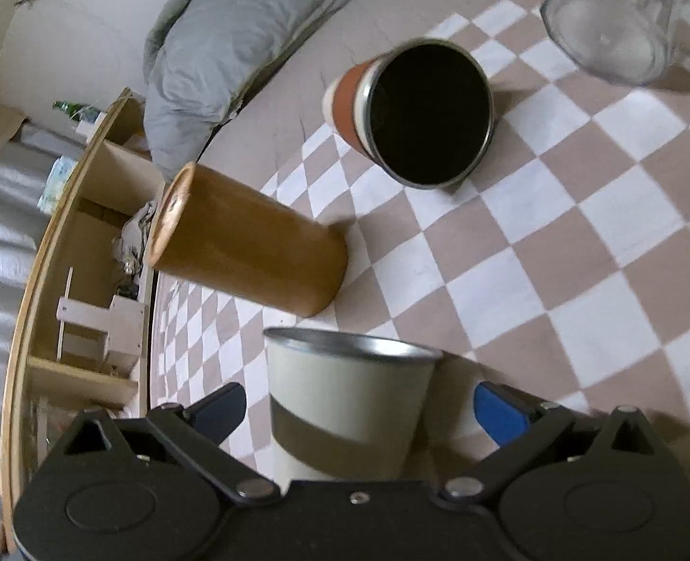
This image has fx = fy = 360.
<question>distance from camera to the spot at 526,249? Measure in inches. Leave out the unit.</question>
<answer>6.1</answer>
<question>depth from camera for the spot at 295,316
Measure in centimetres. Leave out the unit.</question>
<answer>26.6</answer>
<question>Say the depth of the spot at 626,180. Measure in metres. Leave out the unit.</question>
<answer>0.123</answer>
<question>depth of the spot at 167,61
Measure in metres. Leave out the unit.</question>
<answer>0.756</answer>
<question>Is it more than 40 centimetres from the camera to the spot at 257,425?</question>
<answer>No</answer>
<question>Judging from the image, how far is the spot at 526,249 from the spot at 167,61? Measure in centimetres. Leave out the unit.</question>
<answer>102.1</answer>
